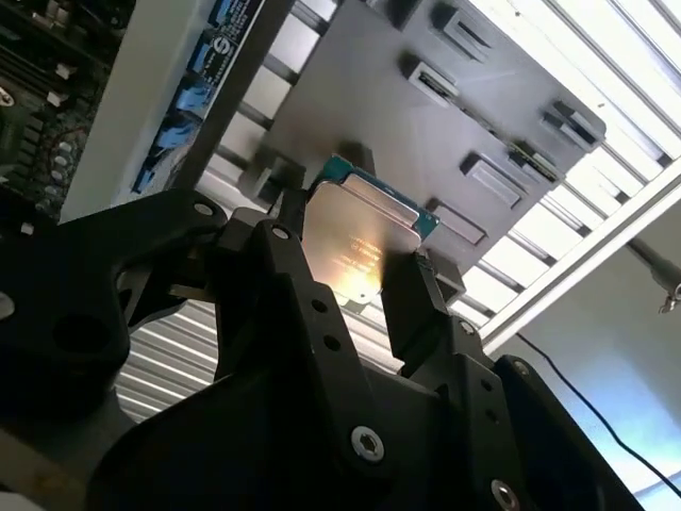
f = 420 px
distance from camera to the point at [377, 450]? Report lengths in cm.
Answer: It's 6.2 cm away.
depth of the point at [81, 114]
Report lengths in cm.
Answer: The depth is 29.4 cm.
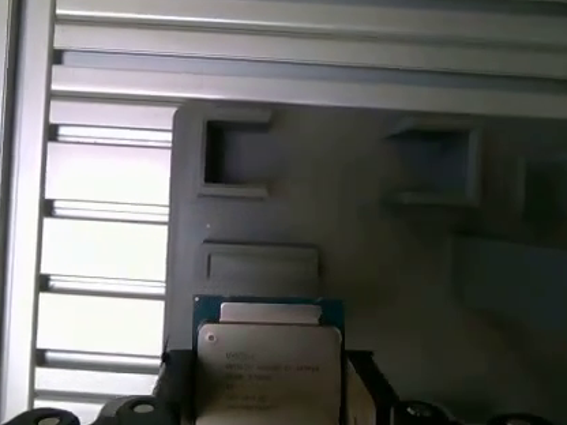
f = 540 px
distance from camera to the point at [198, 0]? Report lengths in cm.
Answer: It's 27.6 cm away.
depth of the point at [255, 245]
Report lengths in cm.
Answer: The depth is 26.6 cm.
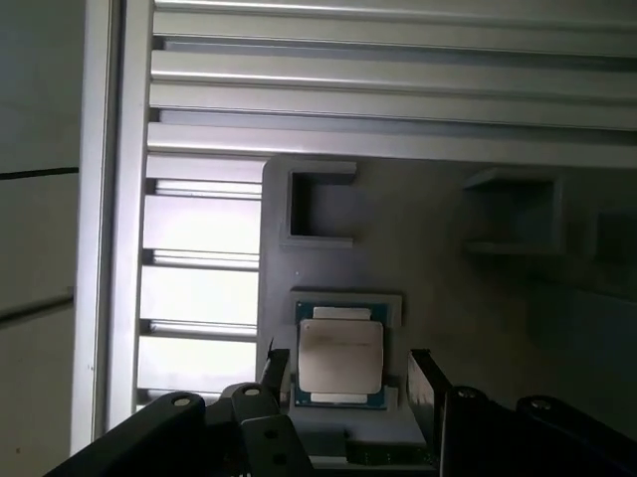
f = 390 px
distance from camera to the point at [440, 64]? Report lengths in cm.
Answer: It's 21.6 cm away.
depth of the point at [371, 88]
Report lengths in cm.
Answer: The depth is 21.7 cm.
